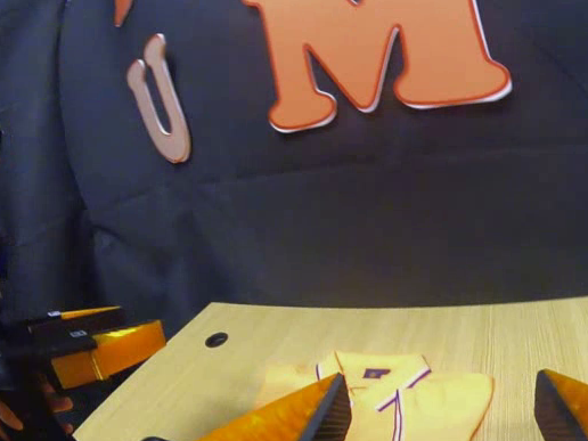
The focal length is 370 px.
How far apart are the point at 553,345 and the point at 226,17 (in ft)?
2.425

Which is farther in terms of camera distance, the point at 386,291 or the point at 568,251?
the point at 386,291

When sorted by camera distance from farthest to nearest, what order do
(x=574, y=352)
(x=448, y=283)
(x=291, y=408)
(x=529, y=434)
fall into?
(x=448, y=283) → (x=574, y=352) → (x=529, y=434) → (x=291, y=408)

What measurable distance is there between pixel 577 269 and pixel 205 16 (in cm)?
76.3

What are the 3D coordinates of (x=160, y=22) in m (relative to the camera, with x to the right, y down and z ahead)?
(-0.300, -0.408, 0.577)

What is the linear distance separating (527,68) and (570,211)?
23.1 centimetres

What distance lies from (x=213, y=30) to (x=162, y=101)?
0.622ft

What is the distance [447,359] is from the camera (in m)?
0.440

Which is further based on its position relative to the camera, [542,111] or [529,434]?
[542,111]

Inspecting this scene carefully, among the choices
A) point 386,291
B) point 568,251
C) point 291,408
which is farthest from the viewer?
point 386,291

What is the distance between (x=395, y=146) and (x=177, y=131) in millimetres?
419

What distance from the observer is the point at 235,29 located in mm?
506

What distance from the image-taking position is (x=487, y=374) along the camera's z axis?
379 mm

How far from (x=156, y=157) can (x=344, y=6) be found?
1.605 feet

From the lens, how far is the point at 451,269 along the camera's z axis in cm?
53.3

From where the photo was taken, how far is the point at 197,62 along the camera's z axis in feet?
1.871

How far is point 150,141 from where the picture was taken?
706 mm

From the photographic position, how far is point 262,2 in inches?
17.98

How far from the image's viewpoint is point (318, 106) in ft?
1.631

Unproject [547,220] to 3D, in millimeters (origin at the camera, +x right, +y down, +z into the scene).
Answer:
(342, -1, 414)

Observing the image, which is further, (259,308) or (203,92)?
(259,308)

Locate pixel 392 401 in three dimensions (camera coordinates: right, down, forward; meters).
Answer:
(0.103, 0.254, 0.392)

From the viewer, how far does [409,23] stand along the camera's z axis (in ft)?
1.230
